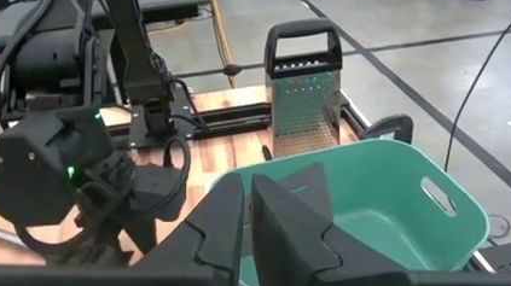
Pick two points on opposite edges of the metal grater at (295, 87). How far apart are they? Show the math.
Actual size ≈ 11.3 cm
Endpoints: (267, 89), (338, 86)
Size in pixels = √((338 - 267)² + (89 - 86)²) = 71 px
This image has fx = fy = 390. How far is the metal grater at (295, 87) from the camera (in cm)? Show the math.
Distance from the camera = focal length · actual size / size in pixels = 390 · 11.3 / 71 = 62.1 cm
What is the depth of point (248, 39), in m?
3.504
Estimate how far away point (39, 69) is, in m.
0.327
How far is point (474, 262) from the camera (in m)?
0.468
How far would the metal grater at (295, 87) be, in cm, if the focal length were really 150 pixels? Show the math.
Distance from the camera = focal length · actual size / size in pixels = 150 · 11.3 / 71 = 23.9 cm
